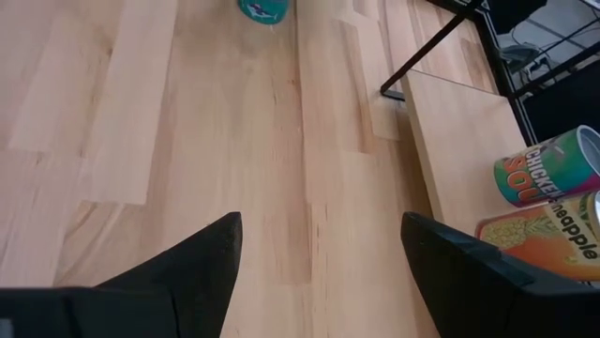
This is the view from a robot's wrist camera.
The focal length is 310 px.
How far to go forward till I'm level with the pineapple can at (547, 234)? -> 0.118 m.
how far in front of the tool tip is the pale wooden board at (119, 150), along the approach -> 0.138 m.
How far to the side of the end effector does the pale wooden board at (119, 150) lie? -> 0.154 m to the left.
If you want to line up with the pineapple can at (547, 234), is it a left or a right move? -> Right.
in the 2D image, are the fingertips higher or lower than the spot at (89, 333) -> Higher.
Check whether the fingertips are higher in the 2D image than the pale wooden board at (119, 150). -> No.
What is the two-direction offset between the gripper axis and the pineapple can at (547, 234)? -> 0.194 m to the right / 0.079 m down.
